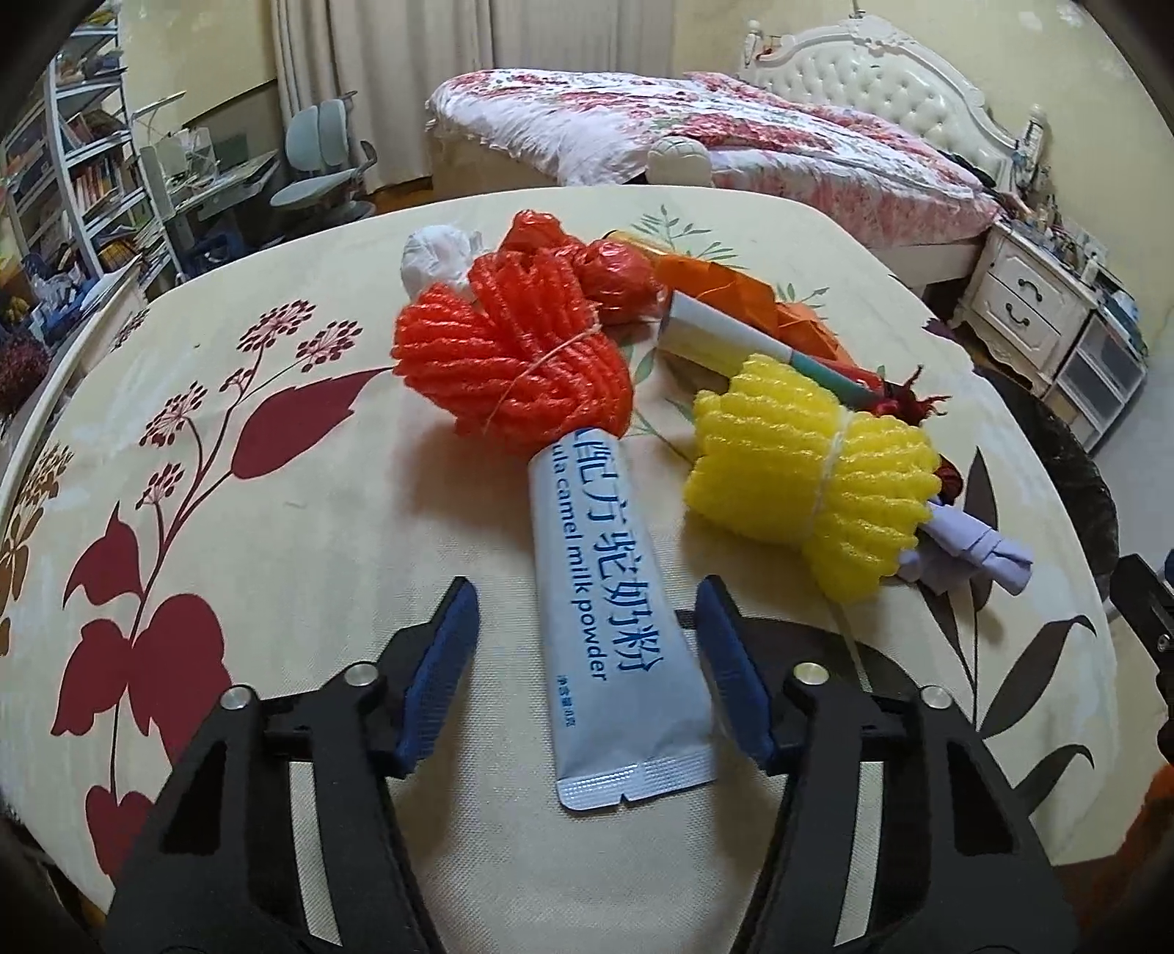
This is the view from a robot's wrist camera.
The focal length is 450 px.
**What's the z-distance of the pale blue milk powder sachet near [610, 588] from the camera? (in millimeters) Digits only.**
100

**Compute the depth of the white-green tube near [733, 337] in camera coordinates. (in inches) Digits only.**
5.3

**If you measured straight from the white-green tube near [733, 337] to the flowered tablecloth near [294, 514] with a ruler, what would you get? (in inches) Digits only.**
6.4

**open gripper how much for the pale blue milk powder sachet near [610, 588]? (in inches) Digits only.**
1.2

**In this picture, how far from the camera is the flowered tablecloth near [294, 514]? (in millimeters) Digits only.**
138

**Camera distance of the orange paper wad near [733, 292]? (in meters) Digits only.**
0.150

